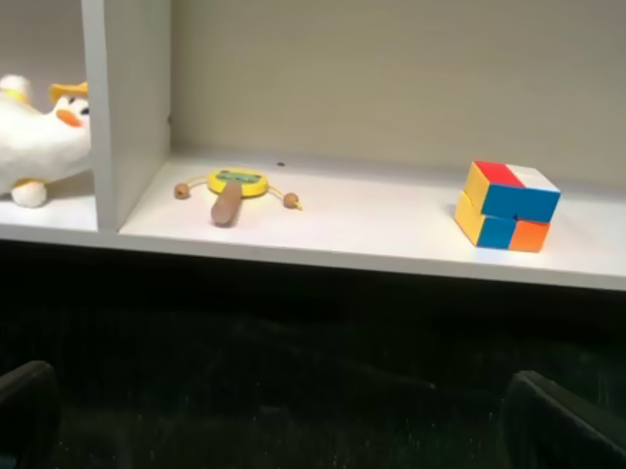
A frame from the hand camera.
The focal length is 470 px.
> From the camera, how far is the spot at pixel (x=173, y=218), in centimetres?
about 32.9 centimetres
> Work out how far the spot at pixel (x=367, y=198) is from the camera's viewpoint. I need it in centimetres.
about 40.8 centimetres
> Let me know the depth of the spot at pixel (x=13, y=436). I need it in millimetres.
about 77 millimetres
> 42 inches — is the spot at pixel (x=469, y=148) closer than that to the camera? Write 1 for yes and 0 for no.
1
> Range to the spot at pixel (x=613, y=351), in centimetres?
about 41.5 centimetres
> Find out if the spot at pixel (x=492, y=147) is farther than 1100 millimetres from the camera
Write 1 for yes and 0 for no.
0
